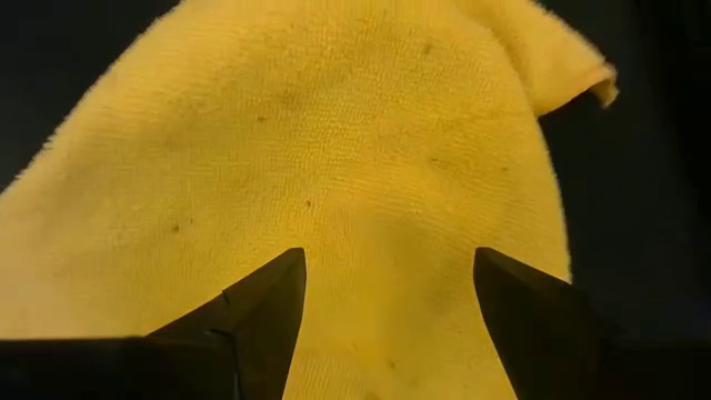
Q1. What is the Euclidean distance between the spot at pixel (x=460, y=200) and the crumpled yellow towel located at (x=334, y=146)?
A1. 4.6 centimeters

Q2. The crumpled yellow towel located at (x=334, y=146) and the spot at pixel (x=538, y=300): which one is nearer to the camera?
A2. the spot at pixel (x=538, y=300)

Q3. At what distance from the camera does the spot at pixel (x=348, y=216) appear?
A3. 12.5 centimeters

